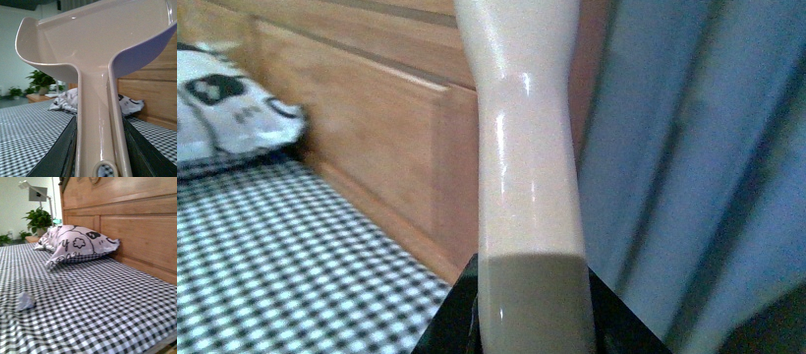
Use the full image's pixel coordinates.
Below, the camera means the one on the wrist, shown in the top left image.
The spot at pixel column 167, row 147: how much farther than the spot at pixel column 117, row 153? Answer in a sentence.
From the camera, the spot at pixel column 167, row 147 is more distant than the spot at pixel column 117, row 153 by 50.8 centimetres.
Is the camera more than 8 centimetres away from the pinkish-beige dustpan at column 104, row 41? Write 1 for yes and 0 for no.
1
quick q: the spot at pixel column 66, row 118 under 200 centimetres from the cam? Write 1 for yes and 0 for no.
1
